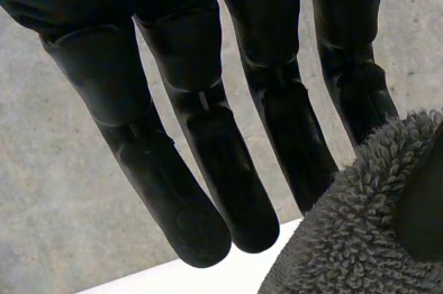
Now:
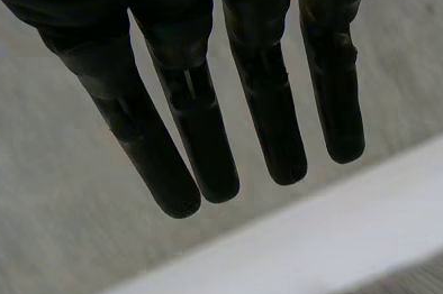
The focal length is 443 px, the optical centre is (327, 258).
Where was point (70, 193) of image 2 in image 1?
[104, 204]
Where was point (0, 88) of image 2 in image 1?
[68, 126]
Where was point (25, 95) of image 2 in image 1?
[84, 133]
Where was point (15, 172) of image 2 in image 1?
[68, 185]
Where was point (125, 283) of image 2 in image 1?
[134, 275]
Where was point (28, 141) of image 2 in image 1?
[81, 165]
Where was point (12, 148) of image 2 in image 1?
[69, 168]
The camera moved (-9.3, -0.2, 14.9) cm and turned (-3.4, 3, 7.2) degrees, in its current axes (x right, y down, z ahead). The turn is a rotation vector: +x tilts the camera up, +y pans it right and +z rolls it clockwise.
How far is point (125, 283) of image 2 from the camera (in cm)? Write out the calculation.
Match in image 1: (134, 275)
Lens distortion: small
Without the rotation = (134, 275) rotated by (3.4, -3, -7.2) degrees = (108, 275)
Parallax in x = 108 - 125 = -17 px
Pixels from centre = 108 - 327 = -219 px
Depth = (focal length × move right - pixels from centre × move ahead) / parallax = (443 × (-9.3) - (-219) × 14.9) / (-17) = (-4119.9 - (-3263.1)) / (-17) = -856.8 / (-17) = 50.4 cm
